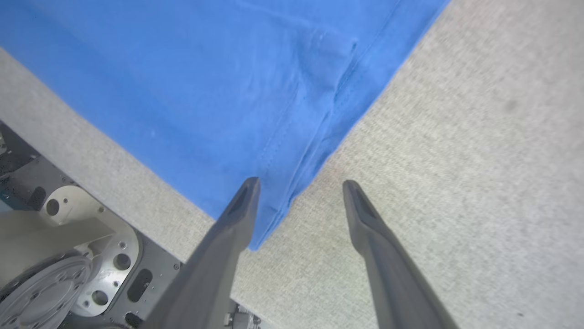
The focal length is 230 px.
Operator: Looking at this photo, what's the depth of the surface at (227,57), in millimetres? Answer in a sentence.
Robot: The camera sees the surface at (227,57) at a depth of 110 mm.
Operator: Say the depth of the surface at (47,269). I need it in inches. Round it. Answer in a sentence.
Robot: From the lens, the surface at (47,269) is about 10 in away.
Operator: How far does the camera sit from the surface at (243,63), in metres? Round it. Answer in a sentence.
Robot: Measured from the camera, the surface at (243,63) is 0.11 m away.
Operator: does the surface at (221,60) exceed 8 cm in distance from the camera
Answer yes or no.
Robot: yes
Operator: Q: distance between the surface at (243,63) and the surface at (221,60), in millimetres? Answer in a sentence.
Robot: The Euclidean distance from the surface at (243,63) to the surface at (221,60) measures 12 mm.
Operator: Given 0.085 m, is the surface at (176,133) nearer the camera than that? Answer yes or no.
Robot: no
